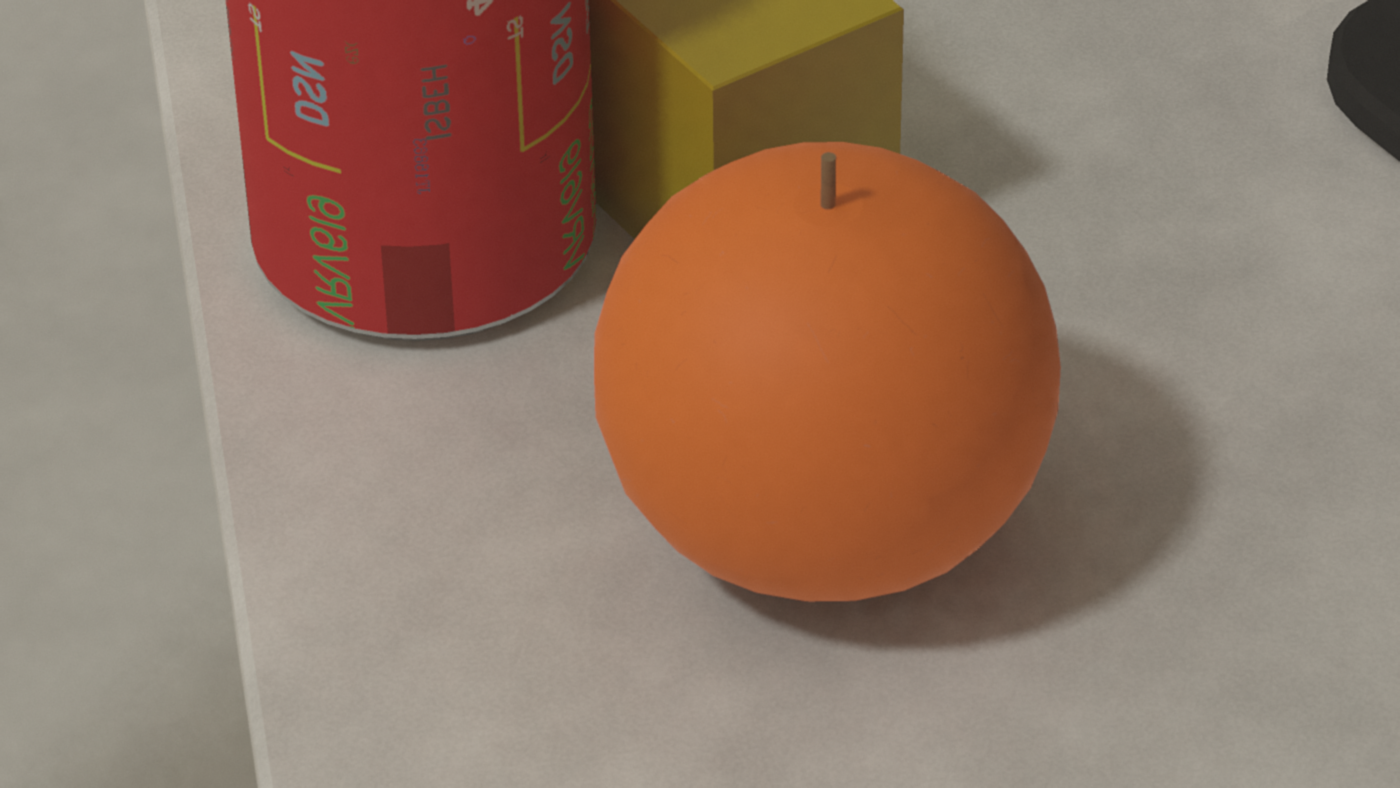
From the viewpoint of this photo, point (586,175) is 79 cm away.
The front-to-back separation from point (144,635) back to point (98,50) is 28 cm.
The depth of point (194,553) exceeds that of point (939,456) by 95 cm.
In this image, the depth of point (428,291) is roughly 78 cm.
